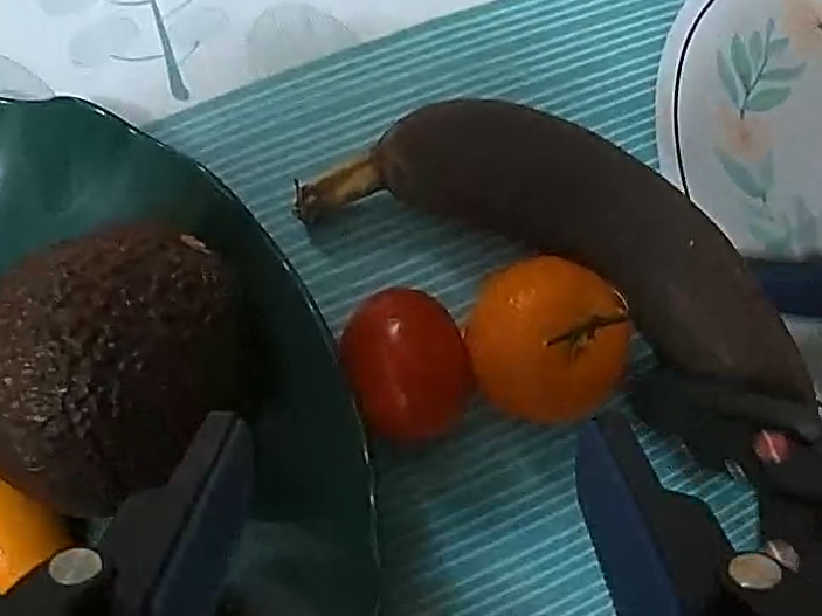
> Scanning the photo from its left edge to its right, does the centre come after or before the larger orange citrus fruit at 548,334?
before
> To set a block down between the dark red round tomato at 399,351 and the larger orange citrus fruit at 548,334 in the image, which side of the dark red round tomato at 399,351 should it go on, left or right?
right
